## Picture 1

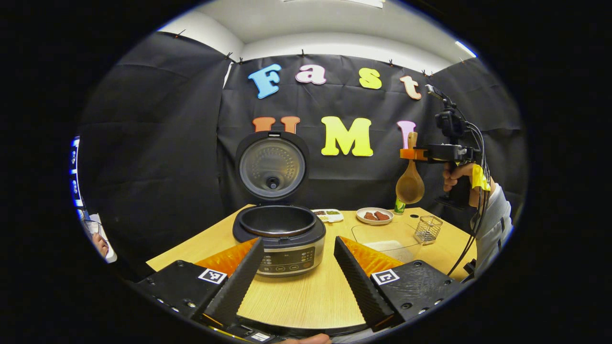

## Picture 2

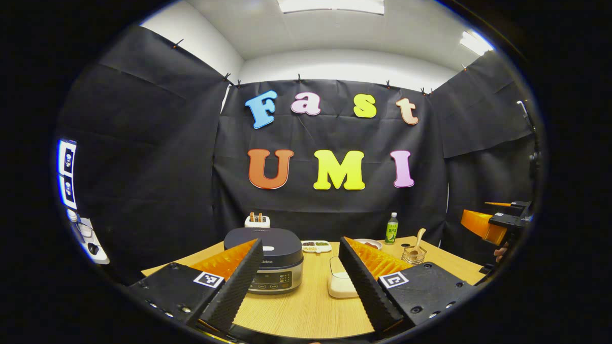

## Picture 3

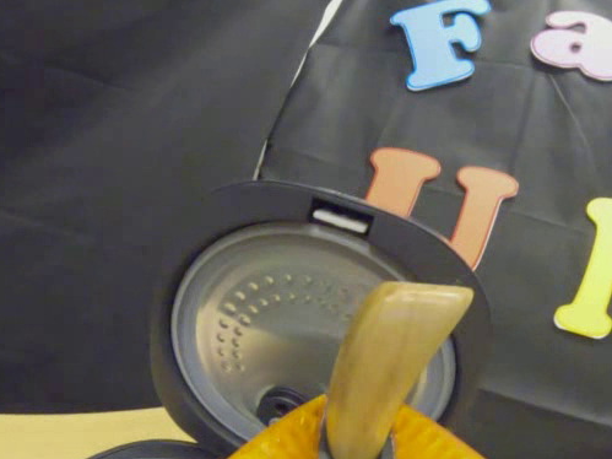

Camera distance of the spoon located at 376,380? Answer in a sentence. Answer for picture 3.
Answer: The depth of the spoon located at 376,380 is 9.6 centimetres.
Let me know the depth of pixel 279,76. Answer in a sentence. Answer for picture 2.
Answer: Pixel 279,76 appears at a camera distance of 126.0 centimetres.
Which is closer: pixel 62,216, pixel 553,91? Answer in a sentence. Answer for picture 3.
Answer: Of pixel 62,216 and pixel 553,91, the shallower in depth is pixel 553,91.
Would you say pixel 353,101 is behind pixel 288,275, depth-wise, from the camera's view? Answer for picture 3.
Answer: yes
